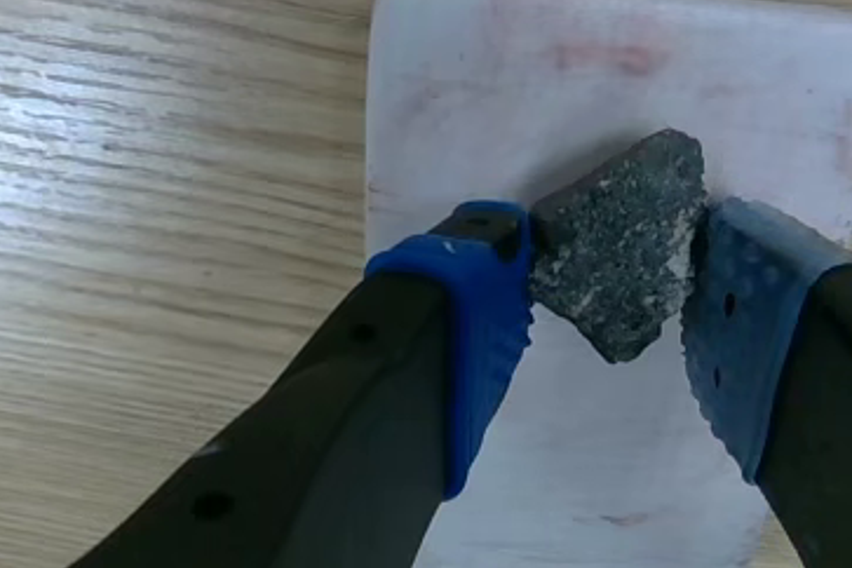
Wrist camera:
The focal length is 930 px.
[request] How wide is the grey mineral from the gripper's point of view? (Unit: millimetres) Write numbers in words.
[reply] Twenty-two millimetres.
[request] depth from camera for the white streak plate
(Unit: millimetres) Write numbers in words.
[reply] One hundred thirteen millimetres.
